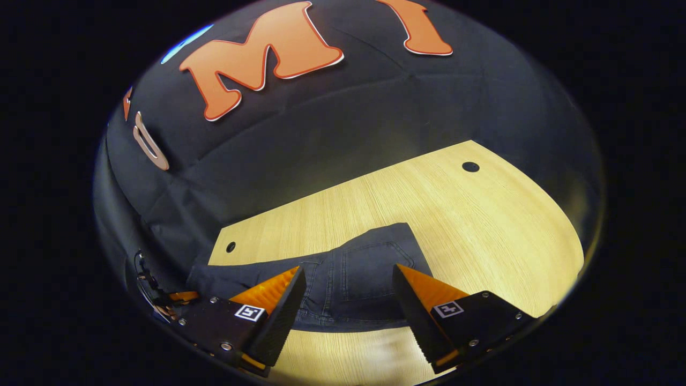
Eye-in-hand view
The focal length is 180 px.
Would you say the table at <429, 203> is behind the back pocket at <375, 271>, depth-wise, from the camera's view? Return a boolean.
true
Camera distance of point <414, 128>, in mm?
409 millimetres
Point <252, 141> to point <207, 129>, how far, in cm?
14.3 centimetres
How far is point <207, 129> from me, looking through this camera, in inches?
12.1 inches
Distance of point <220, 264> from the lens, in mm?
473 millimetres
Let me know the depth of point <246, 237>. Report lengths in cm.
54.4 centimetres
